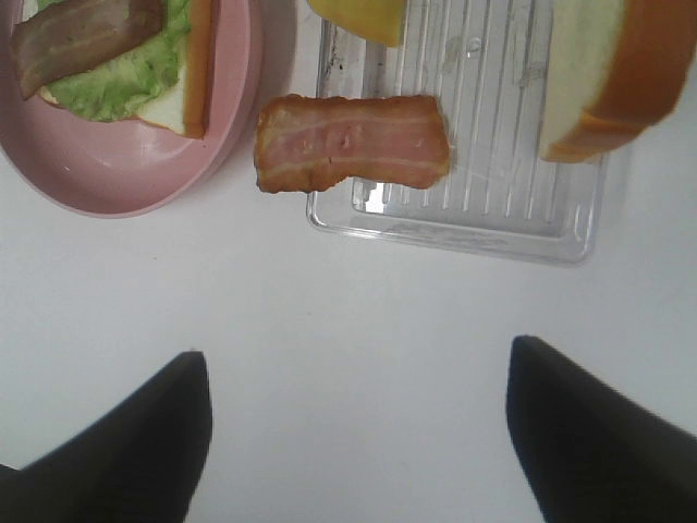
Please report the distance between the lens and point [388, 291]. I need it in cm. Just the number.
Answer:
31.6
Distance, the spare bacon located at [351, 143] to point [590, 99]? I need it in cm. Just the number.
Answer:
14.3
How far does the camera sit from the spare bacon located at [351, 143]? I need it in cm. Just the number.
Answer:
28.8
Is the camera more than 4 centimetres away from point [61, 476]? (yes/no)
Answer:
Yes
